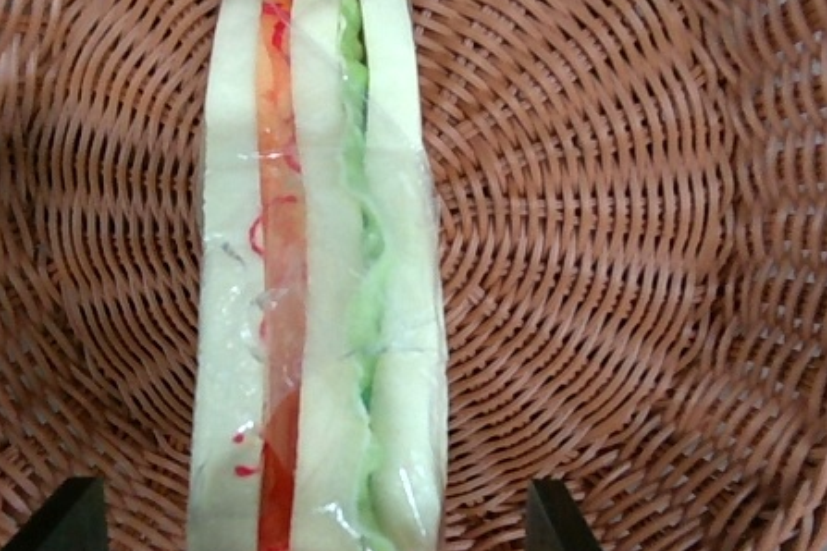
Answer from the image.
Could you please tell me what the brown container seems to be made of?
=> Woven wicker or rattan-like strands
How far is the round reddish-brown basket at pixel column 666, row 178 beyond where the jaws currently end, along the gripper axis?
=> About 5.5 cm along the axis.
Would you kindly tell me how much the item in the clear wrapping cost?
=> I'm afraid the photo doesn't show its price, so I can't tell.
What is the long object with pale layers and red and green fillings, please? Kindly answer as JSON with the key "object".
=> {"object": "sandwich"}
